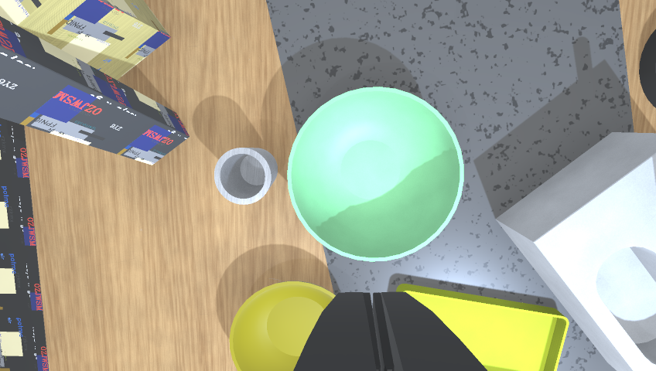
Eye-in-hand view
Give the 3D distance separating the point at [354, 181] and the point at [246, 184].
9.4cm
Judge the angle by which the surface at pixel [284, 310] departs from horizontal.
0 deg
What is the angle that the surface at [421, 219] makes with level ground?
61 deg
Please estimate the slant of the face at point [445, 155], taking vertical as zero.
21 deg
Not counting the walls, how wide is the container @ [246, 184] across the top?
3.4cm
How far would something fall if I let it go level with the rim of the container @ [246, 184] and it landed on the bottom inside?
5.0cm
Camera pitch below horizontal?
81 deg
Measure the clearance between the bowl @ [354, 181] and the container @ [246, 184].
1.2cm
